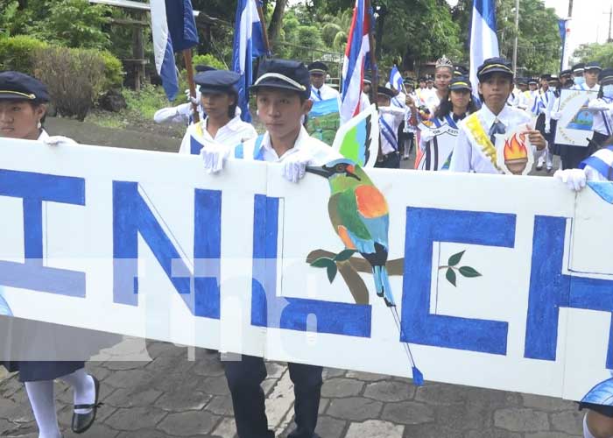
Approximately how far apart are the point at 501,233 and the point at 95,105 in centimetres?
1289

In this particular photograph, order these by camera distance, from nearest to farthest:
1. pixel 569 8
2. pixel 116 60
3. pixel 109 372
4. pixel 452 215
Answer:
pixel 452 215
pixel 109 372
pixel 116 60
pixel 569 8

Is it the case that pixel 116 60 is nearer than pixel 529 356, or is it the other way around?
pixel 529 356

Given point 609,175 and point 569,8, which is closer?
point 609,175

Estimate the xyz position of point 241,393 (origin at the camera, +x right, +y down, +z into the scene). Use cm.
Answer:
(-28, 74, 292)

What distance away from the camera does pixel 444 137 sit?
18.3 feet

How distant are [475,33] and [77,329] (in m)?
3.70

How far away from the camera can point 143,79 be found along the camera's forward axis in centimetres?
1856

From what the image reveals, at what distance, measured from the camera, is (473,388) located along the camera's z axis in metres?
4.00

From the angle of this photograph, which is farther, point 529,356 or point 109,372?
point 109,372

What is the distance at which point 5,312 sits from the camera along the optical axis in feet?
10.4

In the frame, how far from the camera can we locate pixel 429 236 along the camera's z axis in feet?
8.30

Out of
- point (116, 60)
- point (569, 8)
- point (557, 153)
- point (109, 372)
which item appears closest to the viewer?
point (109, 372)

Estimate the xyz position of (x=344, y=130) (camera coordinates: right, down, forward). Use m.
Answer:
(0.17, -0.40, 3.13)

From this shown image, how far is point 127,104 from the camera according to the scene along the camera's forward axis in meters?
15.3

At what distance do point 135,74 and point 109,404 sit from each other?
51.2 feet

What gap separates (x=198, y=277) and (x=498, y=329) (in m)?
1.22

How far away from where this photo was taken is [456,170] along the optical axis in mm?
4355

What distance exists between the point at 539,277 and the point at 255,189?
1.12 m

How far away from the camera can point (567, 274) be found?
2.41m

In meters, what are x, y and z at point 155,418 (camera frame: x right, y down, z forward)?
(-0.79, 1.04, 3.60)

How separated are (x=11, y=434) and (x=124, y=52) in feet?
55.9

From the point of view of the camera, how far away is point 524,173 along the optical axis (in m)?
3.86
